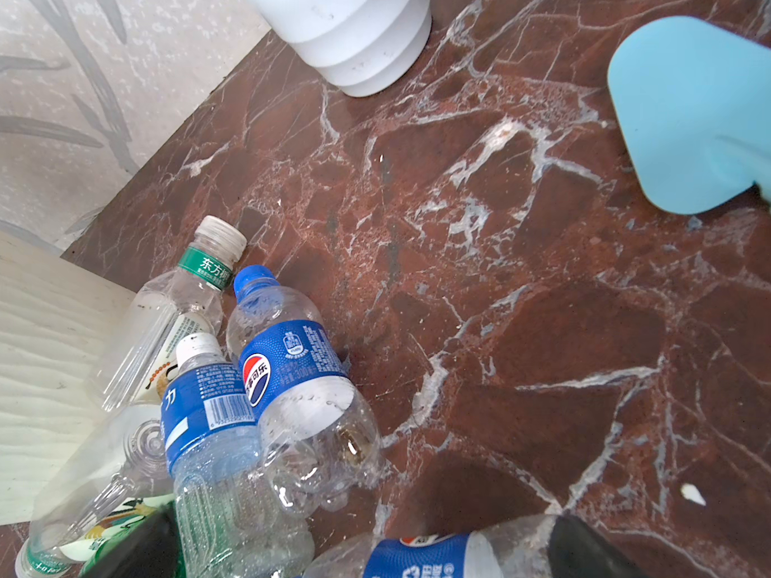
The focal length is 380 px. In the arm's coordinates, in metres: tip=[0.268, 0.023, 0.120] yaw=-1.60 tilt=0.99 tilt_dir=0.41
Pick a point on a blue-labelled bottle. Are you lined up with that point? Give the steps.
Blue-labelled bottle: pixel (313, 414)
Where the gripper would land if lowered straight down: (481, 507)
Error right in the image ~ -0.058 m
Error up in the image ~ 0.039 m
Image right, in the arm's axes = (cos(yaw), sin(yaw)) = (cos(-1.60), sin(-1.60)) = (-0.029, -1.000)
Image up, in the arm's axes = (-sin(yaw), cos(yaw)) = (1.000, -0.029)
Move = error right * image right + error up * image up = -0.058 * (-0.029, -1.000) + 0.039 * (1.000, -0.029) = (0.041, 0.057) m
Target = tip + move = (0.268, 0.023) + (0.041, 0.057) = (0.309, 0.080) m
Length of the move = sqrt(0.041**2 + 0.057**2) = 0.070 m
Lined up (within 0.02 m)? 0.070 >= 0.02, so no
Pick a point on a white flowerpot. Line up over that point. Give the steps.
White flowerpot: pixel (355, 25)
Where the gripper would land if lowered straight down: (481, 507)
Error right in the image ~ -0.027 m
Error up in the image ~ 0.272 m
Image right, in the arm's axes = (cos(yaw), sin(yaw)) = (cos(-1.60), sin(-1.60)) = (-0.029, -1.000)
Image up, in the arm's axes = (-sin(yaw), cos(yaw)) = (1.000, -0.029)
Move = error right * image right + error up * image up = -0.027 * (-0.029, -1.000) + 0.272 * (1.000, -0.029) = (0.273, 0.019) m
Target = tip + move = (0.268, 0.023) + (0.273, 0.019) = (0.541, 0.042) m
Length of the move = sqrt(0.273**2 + 0.019**2) = 0.274 m
Lined up already (within 0.02 m)? 0.274 >= 0.02, so no
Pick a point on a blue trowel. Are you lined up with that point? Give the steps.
Blue trowel: pixel (724, 109)
Where the gripper would land if lowered straight down: (481, 507)
Error right in the image ~ 0.133 m
Error up in the image ~ 0.154 m
Image right, in the arm's axes = (cos(yaw), sin(yaw)) = (cos(-1.60), sin(-1.60)) = (-0.029, -1.000)
Image up, in the arm's axes = (-sin(yaw), cos(yaw)) = (1.000, -0.029)
Move = error right * image right + error up * image up = 0.133 * (-0.029, -1.000) + 0.154 * (1.000, -0.029) = (0.150, -0.137) m
Target = tip + move = (0.268, 0.023) + (0.150, -0.137) = (0.418, -0.114) m
Length of the move = sqrt(0.150**2 + (-0.137)**2) = 0.203 m
Lined up (within 0.02 m)? 0.203 >= 0.02, so no
